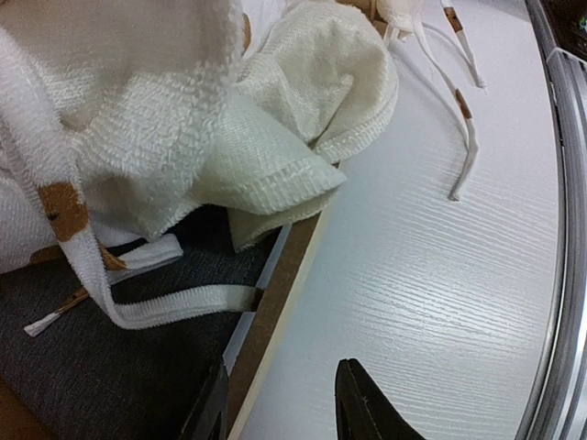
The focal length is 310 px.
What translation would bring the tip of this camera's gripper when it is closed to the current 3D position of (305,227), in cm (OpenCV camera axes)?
(0.9, -4.8, 3.1)

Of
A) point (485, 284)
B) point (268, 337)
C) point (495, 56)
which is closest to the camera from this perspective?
point (268, 337)

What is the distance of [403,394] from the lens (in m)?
0.181

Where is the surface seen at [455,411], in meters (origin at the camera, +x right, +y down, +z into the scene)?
(0.123, 0.142, 0.171)

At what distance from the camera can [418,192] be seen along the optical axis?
8.96 inches

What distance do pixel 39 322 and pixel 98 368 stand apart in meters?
0.055

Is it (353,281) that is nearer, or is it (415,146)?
(353,281)

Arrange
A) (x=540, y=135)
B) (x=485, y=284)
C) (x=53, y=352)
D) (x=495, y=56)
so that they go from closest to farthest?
1. (x=53, y=352)
2. (x=485, y=284)
3. (x=540, y=135)
4. (x=495, y=56)

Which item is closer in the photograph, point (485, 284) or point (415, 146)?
point (485, 284)

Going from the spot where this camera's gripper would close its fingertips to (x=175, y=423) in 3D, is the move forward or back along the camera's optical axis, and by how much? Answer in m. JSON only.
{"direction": "back", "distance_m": 0.034}

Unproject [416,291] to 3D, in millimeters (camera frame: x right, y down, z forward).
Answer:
(94, 55, 204)

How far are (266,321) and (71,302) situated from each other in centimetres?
13.0

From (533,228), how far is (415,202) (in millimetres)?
114

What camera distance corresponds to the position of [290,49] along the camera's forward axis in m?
0.125

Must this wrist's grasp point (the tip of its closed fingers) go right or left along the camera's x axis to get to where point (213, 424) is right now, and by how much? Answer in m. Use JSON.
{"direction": "left", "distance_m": 0.021}

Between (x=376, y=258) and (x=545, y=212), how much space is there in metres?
0.169

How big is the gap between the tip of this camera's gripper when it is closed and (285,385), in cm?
11.8

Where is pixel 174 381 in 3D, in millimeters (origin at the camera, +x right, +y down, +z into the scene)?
(-57, 87, 140)

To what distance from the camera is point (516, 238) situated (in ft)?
0.677

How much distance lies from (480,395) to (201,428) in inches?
8.29

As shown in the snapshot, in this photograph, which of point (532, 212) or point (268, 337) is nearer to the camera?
point (268, 337)

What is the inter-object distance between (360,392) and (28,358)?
20.3 cm

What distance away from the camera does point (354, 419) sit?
0.240ft

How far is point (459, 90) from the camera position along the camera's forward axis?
0.818ft

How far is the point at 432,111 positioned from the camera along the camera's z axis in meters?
0.250

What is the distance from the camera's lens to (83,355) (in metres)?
0.143

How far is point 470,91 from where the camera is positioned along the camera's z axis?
25.5 cm
